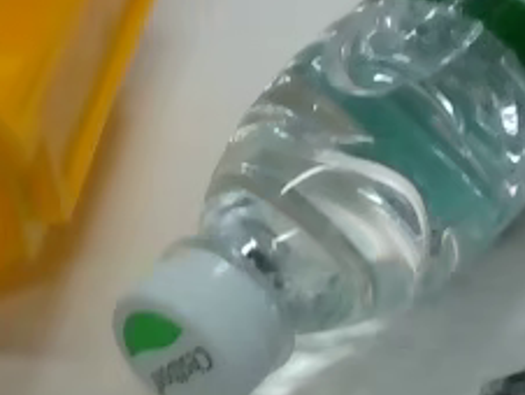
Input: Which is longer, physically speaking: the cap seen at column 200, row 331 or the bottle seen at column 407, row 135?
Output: The bottle.
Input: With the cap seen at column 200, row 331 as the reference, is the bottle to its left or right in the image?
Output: Right.
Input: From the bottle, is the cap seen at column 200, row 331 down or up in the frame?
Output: Down.
